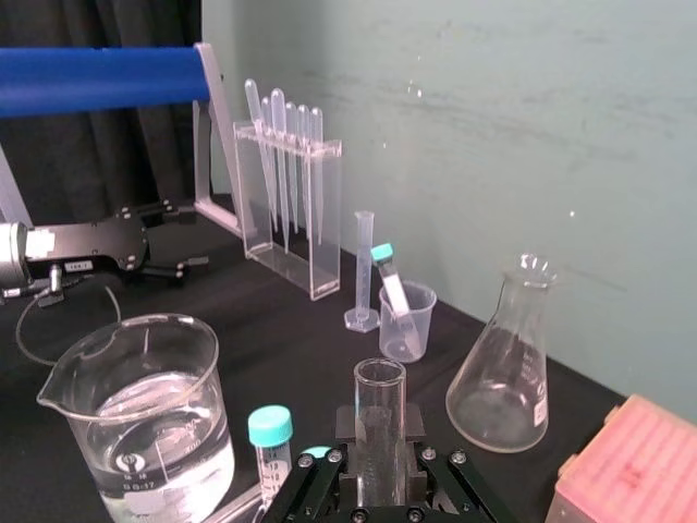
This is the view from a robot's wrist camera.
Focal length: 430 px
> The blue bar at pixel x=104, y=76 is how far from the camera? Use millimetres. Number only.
535
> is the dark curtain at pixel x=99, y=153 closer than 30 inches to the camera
No
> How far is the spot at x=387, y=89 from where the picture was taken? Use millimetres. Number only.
875
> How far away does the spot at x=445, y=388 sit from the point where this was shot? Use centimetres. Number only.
40.9
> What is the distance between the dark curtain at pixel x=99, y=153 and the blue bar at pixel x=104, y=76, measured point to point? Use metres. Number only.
0.563
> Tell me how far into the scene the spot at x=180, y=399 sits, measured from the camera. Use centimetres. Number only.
24.4
